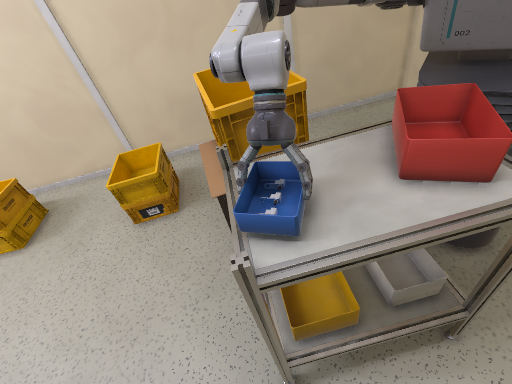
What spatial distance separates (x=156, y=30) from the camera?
1.619m

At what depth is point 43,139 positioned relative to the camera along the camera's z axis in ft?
6.253

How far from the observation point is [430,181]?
52.9 cm

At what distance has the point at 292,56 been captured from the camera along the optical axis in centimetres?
184.9

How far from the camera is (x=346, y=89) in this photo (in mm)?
2094

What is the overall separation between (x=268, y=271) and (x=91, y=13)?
1.870m

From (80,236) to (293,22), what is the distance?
77.51 inches

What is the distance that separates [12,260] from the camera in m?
1.594

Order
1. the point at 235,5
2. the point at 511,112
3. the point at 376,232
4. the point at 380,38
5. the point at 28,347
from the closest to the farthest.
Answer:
1. the point at 376,232
2. the point at 511,112
3. the point at 28,347
4. the point at 235,5
5. the point at 380,38

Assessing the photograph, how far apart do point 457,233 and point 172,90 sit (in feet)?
6.160

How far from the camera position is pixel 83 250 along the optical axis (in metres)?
1.537

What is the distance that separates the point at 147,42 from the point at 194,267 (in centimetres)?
143.3

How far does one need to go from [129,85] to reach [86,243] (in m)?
1.083

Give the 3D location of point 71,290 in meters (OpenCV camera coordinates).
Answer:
(-0.953, 0.509, 1.334)

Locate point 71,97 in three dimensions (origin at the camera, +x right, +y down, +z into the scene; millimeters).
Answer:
(-1262, -646, 1767)

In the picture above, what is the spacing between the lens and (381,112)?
2.043 meters

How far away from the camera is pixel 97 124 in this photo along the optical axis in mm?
1909

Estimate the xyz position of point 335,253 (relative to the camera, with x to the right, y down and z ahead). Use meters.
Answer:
(0.139, 0.107, 0.450)

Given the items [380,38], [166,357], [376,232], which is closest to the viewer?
[376,232]

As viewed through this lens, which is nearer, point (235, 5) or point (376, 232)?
point (376, 232)

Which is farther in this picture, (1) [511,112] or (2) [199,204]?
(2) [199,204]

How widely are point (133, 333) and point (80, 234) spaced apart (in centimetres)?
88.1

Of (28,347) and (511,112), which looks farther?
(28,347)
